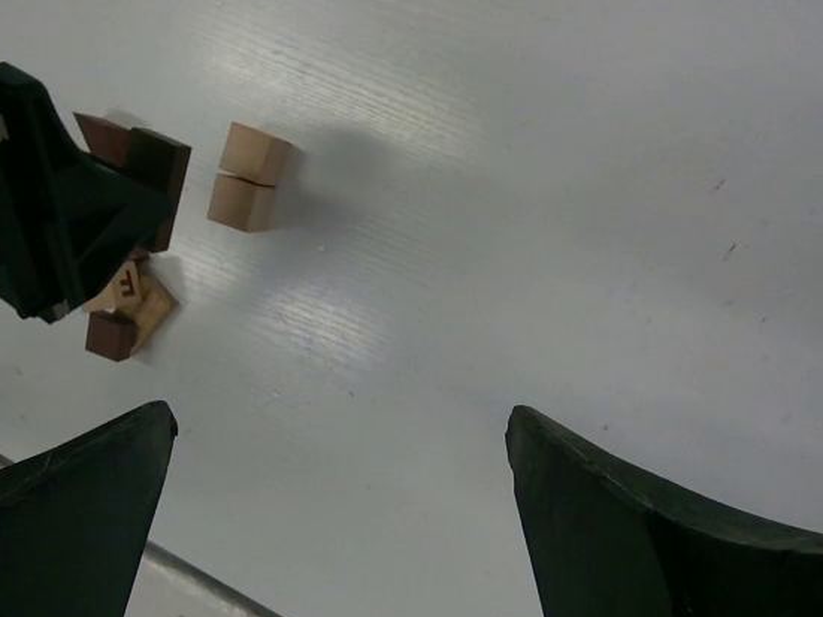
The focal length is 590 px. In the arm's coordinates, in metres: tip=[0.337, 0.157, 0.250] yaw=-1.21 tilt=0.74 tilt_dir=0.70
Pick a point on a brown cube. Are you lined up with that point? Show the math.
Brown cube: at (254, 156)
Where the gripper would land, going straight down: (462, 307)
Gap right in the picture ~ -0.126 m
Gap up in the picture ~ 0.094 m
Picture right, in the arm's axes = (cos(yaw), sin(yaw)) = (cos(-1.21), sin(-1.21)) = (0.353, -0.936)
Picture up, in the arm's axes = (-sin(yaw), cos(yaw)) = (0.936, 0.353)
Move = gap right * picture right + gap up * picture up = -0.126 * (0.353, -0.936) + 0.094 * (0.936, 0.353) = (0.044, 0.151) m
Target = tip + move = (0.337, 0.157) + (0.044, 0.151) = (0.381, 0.308) m
Distance to move = sqrt(0.044**2 + 0.151**2) = 0.157 m
Lined up (within 0.02 m)? 0.157 >= 0.02, so no
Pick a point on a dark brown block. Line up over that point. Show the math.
Dark brown block: at (112, 332)
Where the gripper would land, going straight down: (462, 307)
Gap right in the picture ~ -0.245 m
Gap up in the picture ~ -0.024 m
Picture right, in the arm's axes = (cos(yaw), sin(yaw)) = (cos(-1.21), sin(-1.21)) = (0.353, -0.936)
Picture up, in the arm's axes = (-sin(yaw), cos(yaw)) = (0.936, 0.353)
Move = gap right * picture right + gap up * picture up = -0.245 * (0.353, -0.936) + (-0.024) * (0.936, 0.353) = (-0.109, 0.221) m
Target = tip + move = (0.337, 0.157) + (-0.109, 0.221) = (0.228, 0.378) m
Distance to move = sqrt((-0.109)**2 + 0.221**2) = 0.246 m
Lined up before the move (within 0.02 m)? 0.246 >= 0.02, so no
